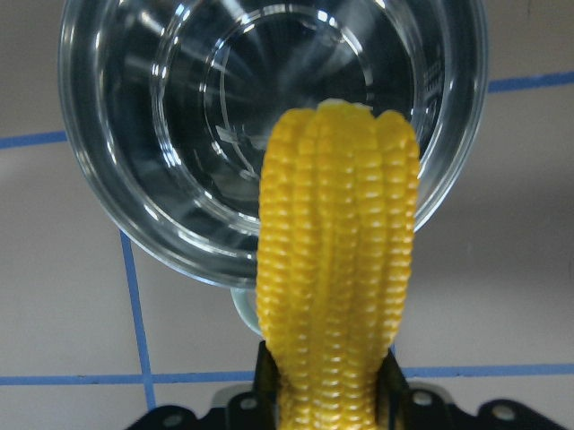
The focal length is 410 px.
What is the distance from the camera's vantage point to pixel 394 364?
0.445 ft

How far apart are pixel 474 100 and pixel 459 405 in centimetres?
28.2

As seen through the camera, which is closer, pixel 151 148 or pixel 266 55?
pixel 151 148

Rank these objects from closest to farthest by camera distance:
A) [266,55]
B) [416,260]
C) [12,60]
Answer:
[266,55], [416,260], [12,60]

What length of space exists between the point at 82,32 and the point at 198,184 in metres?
0.122

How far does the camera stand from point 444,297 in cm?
36.0

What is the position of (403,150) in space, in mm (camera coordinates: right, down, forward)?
(34, -19, 127)

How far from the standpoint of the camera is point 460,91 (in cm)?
22.5

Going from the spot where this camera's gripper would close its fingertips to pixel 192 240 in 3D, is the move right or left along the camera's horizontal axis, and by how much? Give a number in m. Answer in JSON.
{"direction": "left", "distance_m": 0.073}

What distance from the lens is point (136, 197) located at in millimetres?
257

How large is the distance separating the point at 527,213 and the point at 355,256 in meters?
0.277

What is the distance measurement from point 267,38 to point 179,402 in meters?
0.349

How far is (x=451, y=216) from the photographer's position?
34.9 centimetres

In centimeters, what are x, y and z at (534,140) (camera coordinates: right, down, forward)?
(19.5, -6.0, 33.2)

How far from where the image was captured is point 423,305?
14.30 inches

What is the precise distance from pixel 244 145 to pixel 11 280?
29.1 cm

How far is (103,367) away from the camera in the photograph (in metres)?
0.420

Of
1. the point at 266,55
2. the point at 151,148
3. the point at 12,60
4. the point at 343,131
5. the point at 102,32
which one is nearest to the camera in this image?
the point at 343,131

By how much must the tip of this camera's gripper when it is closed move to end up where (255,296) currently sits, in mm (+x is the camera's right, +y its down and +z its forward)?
(-35, -4, 113)

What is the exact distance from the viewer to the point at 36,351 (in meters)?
0.429

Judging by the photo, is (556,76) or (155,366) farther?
(155,366)

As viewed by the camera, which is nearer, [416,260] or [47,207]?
[416,260]

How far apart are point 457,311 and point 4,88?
0.466m

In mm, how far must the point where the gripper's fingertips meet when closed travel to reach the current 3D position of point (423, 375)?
253

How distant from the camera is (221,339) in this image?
1.300 ft

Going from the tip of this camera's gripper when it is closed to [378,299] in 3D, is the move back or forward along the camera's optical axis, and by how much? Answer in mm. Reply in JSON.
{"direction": "back", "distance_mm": 31}

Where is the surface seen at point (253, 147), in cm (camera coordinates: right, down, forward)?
(-3.0, -5.3, 32.9)
